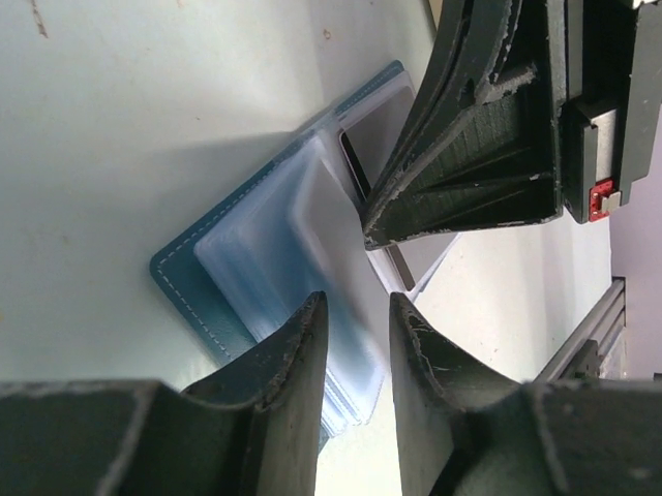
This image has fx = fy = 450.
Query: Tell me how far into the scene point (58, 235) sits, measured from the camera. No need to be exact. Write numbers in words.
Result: Twelve centimetres.
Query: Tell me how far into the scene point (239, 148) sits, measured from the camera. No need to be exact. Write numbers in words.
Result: Fifteen centimetres.
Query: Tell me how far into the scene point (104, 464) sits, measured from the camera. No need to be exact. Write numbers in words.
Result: Three centimetres.
